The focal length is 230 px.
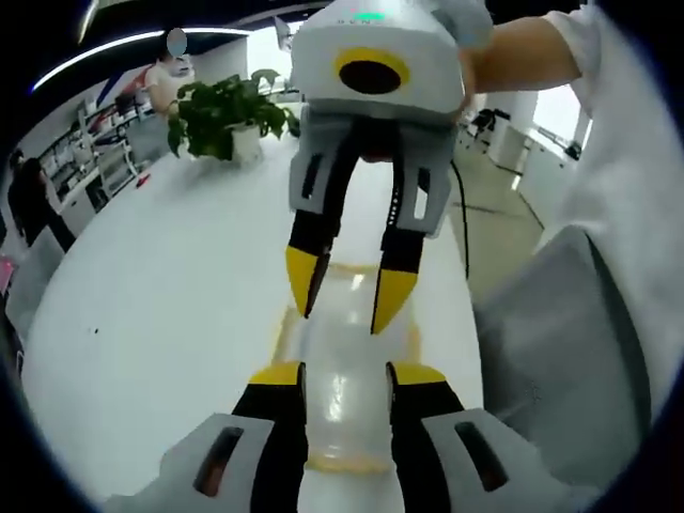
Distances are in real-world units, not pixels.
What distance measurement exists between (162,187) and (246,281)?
0.557 metres

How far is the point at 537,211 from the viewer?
1.975 m

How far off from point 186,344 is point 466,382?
34.2cm

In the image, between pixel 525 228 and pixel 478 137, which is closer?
pixel 525 228

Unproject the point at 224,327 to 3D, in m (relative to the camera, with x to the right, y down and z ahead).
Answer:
(-0.153, 0.087, 0.244)

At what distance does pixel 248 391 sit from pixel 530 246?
7.601 feet

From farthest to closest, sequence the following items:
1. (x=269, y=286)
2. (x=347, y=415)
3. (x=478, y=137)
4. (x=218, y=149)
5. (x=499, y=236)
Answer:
(x=478, y=137) > (x=499, y=236) > (x=218, y=149) > (x=269, y=286) > (x=347, y=415)

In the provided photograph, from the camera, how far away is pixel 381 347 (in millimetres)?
238

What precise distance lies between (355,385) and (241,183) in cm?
50.2

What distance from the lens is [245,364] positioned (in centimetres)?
21.5

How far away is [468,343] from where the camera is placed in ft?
0.778

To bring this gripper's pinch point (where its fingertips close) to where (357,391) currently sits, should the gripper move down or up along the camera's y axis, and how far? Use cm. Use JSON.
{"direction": "down", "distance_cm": 8.6}

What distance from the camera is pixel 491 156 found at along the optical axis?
2.905m

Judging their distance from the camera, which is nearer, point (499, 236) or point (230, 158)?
point (230, 158)

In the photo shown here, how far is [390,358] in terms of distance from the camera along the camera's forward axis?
229mm

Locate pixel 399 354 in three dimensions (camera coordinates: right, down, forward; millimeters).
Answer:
(57, 107, 232)

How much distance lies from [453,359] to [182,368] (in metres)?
0.327

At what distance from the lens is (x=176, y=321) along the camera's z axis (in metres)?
0.241

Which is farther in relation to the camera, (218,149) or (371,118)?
(218,149)

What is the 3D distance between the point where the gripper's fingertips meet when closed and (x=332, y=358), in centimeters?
12.0

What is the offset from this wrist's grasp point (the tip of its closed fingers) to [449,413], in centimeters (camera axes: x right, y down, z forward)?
(3.7, 0.2, -6.6)

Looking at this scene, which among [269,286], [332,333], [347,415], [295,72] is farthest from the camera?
[269,286]

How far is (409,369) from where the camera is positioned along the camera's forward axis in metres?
0.094

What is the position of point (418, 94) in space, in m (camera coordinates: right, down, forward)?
(0.029, -0.067, 0.072)

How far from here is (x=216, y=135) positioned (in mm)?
452

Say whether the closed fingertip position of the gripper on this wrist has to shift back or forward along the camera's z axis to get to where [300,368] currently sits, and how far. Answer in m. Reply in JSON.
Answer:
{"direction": "back", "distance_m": 0.027}

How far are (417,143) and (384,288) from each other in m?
0.083
